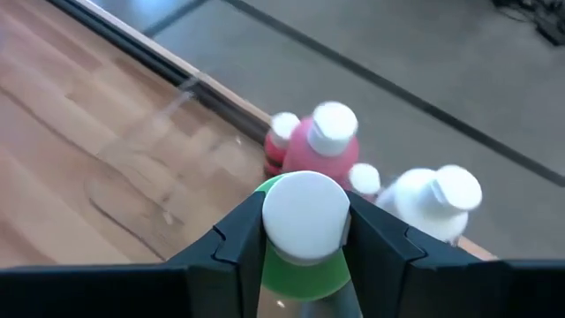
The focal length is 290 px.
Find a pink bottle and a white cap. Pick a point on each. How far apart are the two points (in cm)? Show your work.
Pink bottle: pixel (322, 153), depth ≈ 18.9 cm
White cap: pixel (332, 132), depth ≈ 17.2 cm
Gap in the image plane ≈ 1.3 cm
Depth gap = 18.9 − 17.2 = 1.7 cm
Straight-line distance = √(gap in the image plane² + depth gap²) = √(1.3² + 1.7²) = 2.1 cm
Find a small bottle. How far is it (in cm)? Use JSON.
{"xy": [433, 197], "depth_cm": 16.6}
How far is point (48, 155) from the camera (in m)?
0.322
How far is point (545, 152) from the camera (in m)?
1.461
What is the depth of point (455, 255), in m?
0.062
